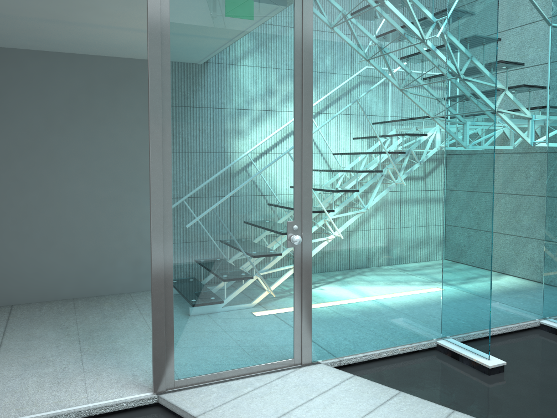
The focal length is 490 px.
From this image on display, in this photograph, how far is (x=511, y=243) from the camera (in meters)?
3.36

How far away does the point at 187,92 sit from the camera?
2357 millimetres

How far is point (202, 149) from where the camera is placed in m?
2.41

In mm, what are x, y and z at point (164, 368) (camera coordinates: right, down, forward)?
(-557, 774, 2419)

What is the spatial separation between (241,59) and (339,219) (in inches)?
40.2

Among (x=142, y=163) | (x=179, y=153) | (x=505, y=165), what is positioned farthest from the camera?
(x=142, y=163)

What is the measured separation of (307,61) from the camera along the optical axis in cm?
260

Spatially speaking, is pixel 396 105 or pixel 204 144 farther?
pixel 396 105

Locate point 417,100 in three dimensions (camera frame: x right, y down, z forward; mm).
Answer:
(838, -652, 2931)

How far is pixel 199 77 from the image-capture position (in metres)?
2.37

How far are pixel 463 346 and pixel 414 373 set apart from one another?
0.41 m

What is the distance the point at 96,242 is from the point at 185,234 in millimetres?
2022

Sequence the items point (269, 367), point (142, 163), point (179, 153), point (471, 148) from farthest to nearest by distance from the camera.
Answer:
point (142, 163)
point (471, 148)
point (269, 367)
point (179, 153)

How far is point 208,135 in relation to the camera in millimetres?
2419

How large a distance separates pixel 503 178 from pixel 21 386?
311 cm

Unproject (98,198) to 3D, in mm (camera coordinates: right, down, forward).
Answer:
(-1505, -86, 4099)

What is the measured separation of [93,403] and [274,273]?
1061 mm

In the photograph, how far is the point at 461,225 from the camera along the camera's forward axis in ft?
9.69

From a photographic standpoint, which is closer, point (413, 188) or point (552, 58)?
point (413, 188)

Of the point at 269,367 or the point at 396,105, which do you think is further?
the point at 396,105

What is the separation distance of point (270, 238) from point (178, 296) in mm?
554

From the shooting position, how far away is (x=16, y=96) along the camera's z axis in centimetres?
378

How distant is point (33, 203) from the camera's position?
12.8 feet
